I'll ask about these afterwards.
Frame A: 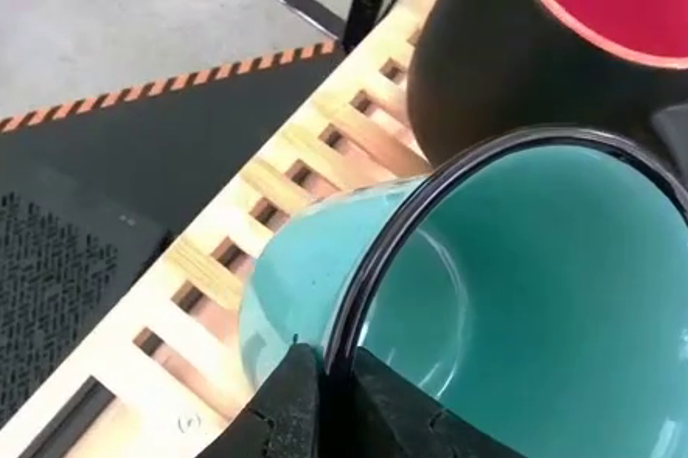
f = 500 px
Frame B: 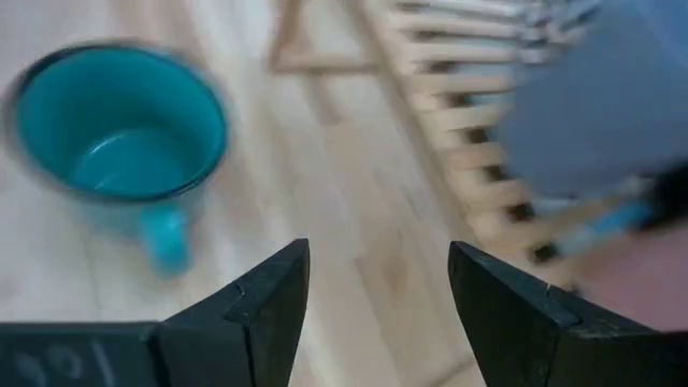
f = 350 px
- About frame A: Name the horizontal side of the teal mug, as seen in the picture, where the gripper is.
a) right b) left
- b
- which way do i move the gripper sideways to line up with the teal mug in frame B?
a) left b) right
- a
